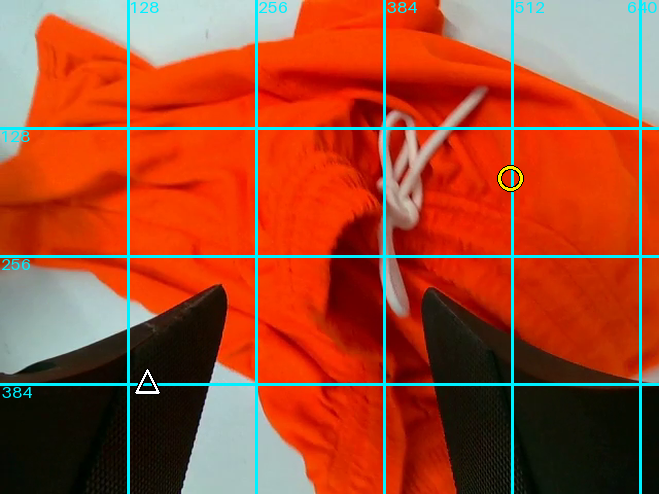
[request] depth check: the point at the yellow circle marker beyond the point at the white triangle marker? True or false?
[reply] True
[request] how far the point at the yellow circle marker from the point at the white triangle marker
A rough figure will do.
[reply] About 0.20 m, straight-line.
